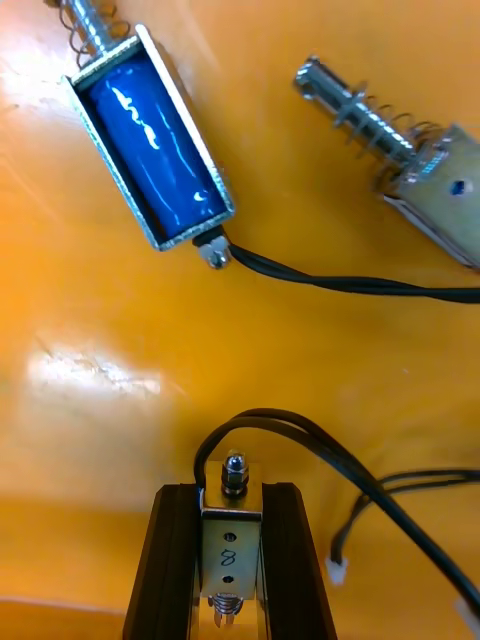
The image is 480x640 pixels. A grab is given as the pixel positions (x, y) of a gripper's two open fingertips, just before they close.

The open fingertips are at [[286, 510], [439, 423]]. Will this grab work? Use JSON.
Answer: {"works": true}

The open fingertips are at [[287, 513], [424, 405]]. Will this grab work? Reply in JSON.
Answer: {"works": true}

